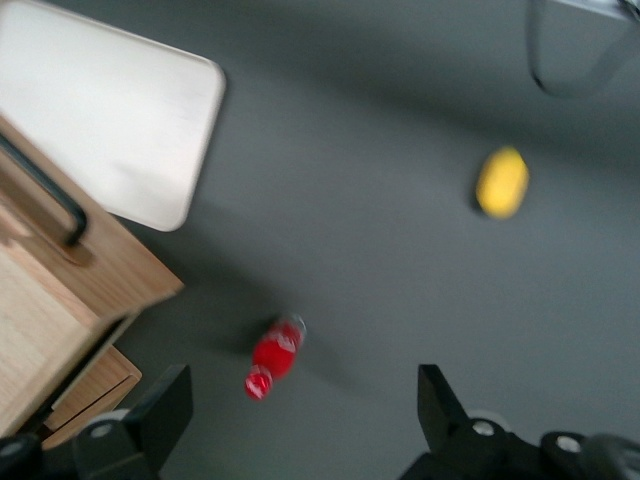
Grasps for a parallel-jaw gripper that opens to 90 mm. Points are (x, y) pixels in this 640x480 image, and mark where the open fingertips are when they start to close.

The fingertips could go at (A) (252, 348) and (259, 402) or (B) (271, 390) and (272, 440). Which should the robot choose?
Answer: A

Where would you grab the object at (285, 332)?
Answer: [[238, 357], [282, 397]]

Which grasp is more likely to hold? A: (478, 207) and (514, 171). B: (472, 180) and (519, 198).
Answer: B

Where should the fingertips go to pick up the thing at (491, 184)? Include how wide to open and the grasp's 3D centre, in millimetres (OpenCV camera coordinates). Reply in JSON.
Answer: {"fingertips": [[473, 174], [524, 191]], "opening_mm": 70, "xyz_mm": [232, -77, 511]}

